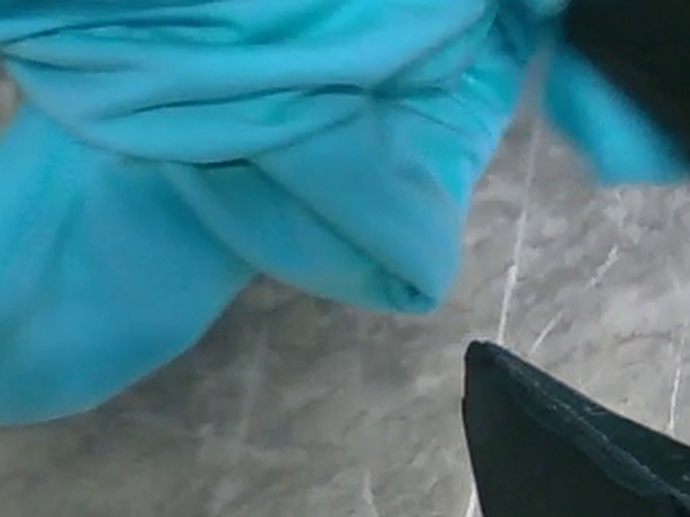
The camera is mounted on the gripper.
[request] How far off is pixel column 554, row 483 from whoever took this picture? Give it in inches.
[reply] 4.2 inches, roughly.
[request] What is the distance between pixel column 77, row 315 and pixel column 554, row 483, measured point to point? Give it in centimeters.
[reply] They're about 10.5 centimeters apart.
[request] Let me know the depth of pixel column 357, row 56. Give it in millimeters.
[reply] The camera is 165 millimeters from pixel column 357, row 56.
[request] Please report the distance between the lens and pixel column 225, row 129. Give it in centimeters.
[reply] 16.2 centimeters or so.
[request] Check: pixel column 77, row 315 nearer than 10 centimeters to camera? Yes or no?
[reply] no
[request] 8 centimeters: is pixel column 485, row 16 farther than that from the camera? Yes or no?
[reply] yes
